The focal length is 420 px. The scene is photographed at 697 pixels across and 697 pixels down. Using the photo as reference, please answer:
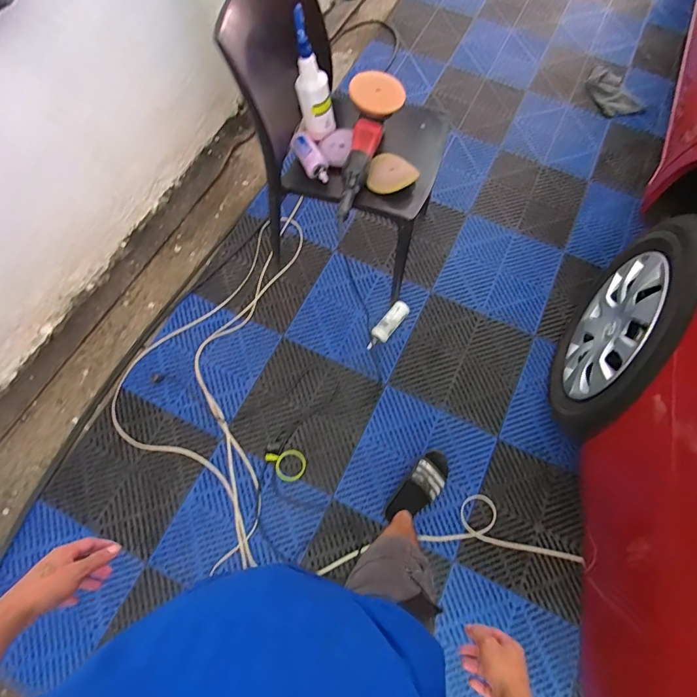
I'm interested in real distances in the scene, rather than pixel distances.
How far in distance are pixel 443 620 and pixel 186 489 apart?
32.56 inches

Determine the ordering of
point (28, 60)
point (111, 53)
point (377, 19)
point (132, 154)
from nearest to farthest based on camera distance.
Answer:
1. point (28, 60)
2. point (111, 53)
3. point (132, 154)
4. point (377, 19)

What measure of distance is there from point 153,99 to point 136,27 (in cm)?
20.9

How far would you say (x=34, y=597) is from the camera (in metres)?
0.45

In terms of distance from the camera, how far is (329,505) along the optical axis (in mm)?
1250

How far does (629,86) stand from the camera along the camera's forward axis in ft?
6.32

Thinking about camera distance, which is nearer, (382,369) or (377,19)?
(382,369)

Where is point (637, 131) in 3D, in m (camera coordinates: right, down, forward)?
(1.245, -0.937, 1.792)

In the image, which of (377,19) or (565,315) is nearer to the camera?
(565,315)

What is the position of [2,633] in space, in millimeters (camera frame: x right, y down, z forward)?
(-350, 288, 420)

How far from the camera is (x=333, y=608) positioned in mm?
345

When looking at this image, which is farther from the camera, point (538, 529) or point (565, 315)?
point (565, 315)

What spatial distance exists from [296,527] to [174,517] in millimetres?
364

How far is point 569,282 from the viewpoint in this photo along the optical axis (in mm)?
1540

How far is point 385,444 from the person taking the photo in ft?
4.30

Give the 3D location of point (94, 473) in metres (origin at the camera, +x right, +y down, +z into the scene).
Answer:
(-0.785, 0.387, 1.284)

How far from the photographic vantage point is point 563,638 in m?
1.11

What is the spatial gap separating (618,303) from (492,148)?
991 millimetres

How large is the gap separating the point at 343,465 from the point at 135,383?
0.74m

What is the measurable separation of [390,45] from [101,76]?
4.480 ft

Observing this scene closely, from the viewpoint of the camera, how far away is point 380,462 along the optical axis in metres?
1.29

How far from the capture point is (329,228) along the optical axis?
5.298ft

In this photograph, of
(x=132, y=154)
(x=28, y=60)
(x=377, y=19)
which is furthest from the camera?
(x=377, y=19)
